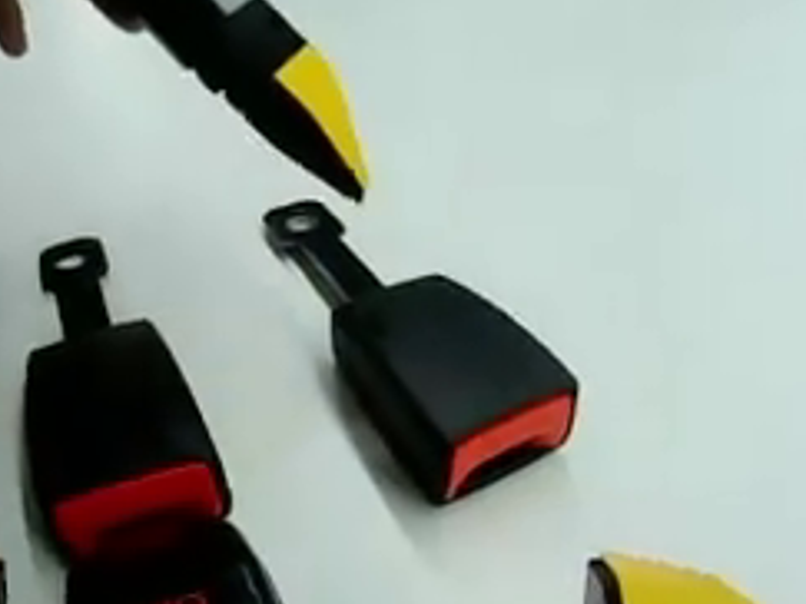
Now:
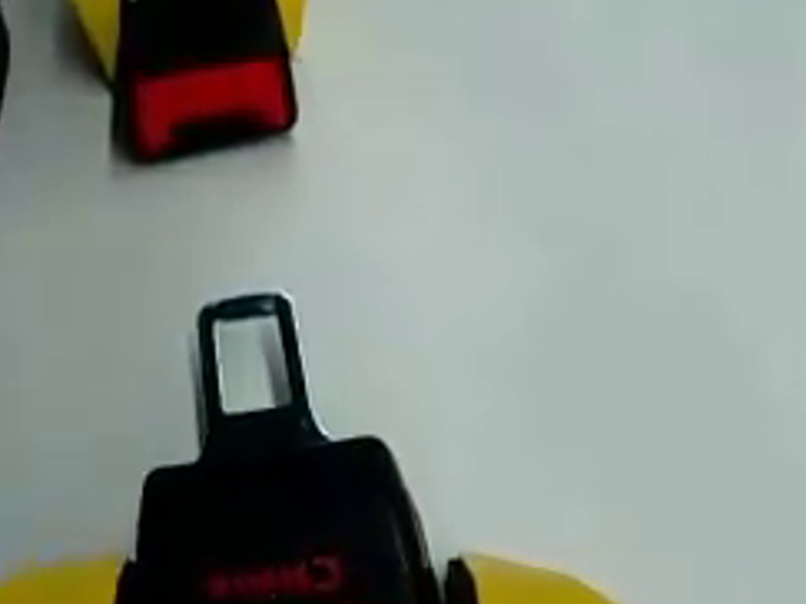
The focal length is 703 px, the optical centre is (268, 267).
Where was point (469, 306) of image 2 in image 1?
[736, 562]
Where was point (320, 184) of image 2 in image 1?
[580, 485]
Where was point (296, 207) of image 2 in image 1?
[574, 514]
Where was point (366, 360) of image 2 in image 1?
out of view
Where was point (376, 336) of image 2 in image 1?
out of view
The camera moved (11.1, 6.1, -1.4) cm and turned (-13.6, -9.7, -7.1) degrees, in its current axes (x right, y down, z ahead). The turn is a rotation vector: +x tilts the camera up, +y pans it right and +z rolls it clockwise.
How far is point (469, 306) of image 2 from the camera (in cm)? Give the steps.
In image 1: (736, 562)
Lens distortion: too large to triangulate
Estimated depth ≈ 17.5 cm
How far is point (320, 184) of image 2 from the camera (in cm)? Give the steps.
In image 1: (580, 485)
Lens distortion: too large to triangulate
Estimated depth ≈ 20.7 cm
